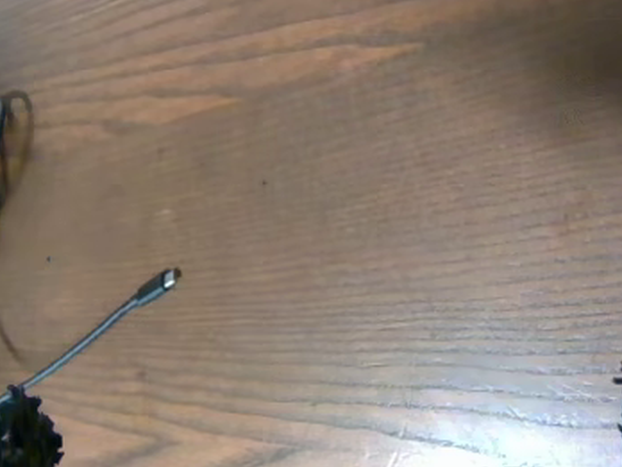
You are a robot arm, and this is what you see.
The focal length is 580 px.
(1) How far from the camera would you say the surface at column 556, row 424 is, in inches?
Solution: 9.0in
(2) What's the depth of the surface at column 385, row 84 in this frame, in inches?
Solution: 10.7in
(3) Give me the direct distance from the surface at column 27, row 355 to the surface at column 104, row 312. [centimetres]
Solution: 8.0cm
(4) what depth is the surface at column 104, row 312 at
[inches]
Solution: 14.0in
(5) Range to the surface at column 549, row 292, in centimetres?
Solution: 23.1cm
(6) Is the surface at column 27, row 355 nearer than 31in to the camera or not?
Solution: yes
